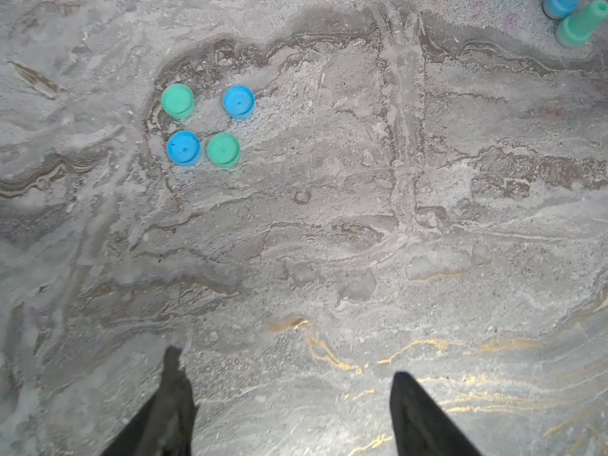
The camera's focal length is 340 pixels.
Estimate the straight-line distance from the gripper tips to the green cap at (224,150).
Measured at the fingertips, my distance to the green cap at (224,150) is 0.201 metres.
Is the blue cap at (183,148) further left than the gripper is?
Yes
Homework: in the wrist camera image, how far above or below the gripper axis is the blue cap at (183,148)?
The gripper's vertical error to the blue cap at (183,148), expressed in its own frame, is 0.003 metres up.
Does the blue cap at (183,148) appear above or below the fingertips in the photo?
The blue cap at (183,148) appears above the fingertips in the photo.
